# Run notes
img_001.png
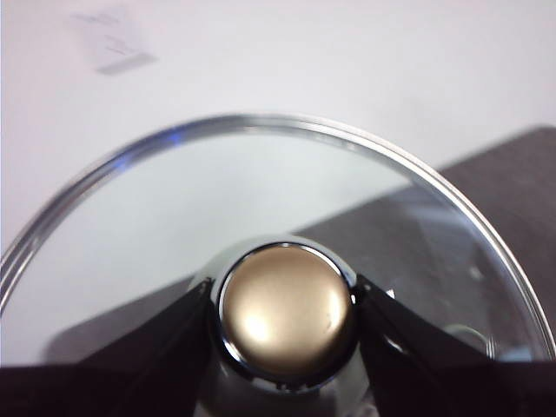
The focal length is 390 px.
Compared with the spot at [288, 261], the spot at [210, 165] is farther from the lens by 58.3 cm.
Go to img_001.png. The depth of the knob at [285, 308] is 11.4 cm.
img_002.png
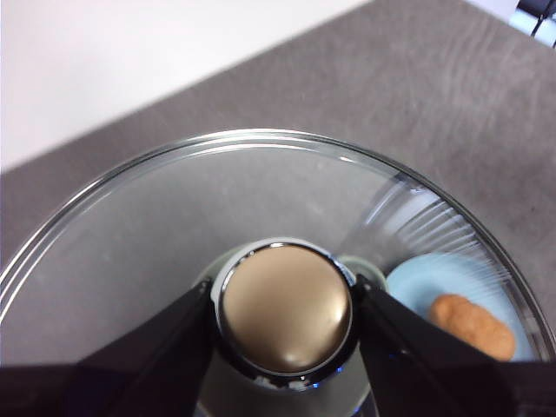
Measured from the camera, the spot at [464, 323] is 42.7 cm away.
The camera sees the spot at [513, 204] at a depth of 57.8 cm.
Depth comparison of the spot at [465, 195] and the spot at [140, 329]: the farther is the spot at [465, 195].
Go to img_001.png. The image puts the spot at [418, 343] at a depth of 8.7 cm.
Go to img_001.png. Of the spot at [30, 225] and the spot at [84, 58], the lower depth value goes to the spot at [30, 225].
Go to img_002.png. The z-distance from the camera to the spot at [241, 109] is 68.8 cm.
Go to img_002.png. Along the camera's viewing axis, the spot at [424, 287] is 50.0 cm out.
